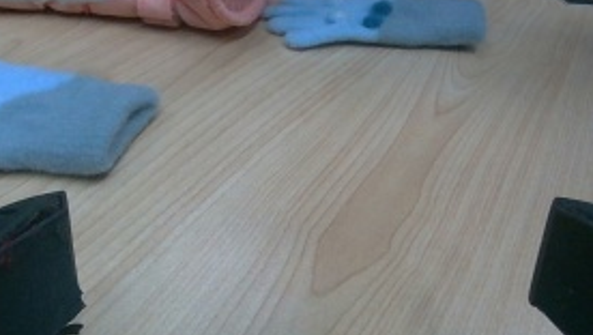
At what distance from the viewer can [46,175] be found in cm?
17.4

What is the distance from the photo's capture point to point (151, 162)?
0.186m

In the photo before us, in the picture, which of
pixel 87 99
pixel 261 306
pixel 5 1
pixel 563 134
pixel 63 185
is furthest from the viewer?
pixel 5 1

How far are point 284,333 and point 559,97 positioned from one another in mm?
210

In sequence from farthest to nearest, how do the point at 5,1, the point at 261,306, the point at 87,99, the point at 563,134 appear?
the point at 5,1 > the point at 563,134 > the point at 87,99 > the point at 261,306

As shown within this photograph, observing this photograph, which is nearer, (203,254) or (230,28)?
(203,254)

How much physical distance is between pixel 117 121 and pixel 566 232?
0.157 meters

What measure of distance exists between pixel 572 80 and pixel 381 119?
0.424 feet

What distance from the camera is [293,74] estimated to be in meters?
0.253

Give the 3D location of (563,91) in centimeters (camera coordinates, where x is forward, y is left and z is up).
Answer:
(26.7, -14.5, 4.1)

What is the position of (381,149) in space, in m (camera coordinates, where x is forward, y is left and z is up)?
(0.208, -0.036, 0.008)

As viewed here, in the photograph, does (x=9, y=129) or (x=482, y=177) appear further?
(x=482, y=177)

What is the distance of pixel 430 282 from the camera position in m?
0.153

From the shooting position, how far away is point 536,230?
0.584 ft

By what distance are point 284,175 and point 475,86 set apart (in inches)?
5.25

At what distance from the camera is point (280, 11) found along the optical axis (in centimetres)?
29.9

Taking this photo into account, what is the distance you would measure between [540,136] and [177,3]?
0.201m

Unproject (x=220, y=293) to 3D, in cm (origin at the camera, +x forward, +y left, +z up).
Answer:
(14.1, 2.4, -3.9)

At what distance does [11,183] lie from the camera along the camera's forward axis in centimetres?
16.8

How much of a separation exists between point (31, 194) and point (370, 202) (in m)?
0.128

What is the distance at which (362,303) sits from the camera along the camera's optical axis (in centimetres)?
14.4

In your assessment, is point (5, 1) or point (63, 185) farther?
point (5, 1)

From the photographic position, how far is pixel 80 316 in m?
0.129
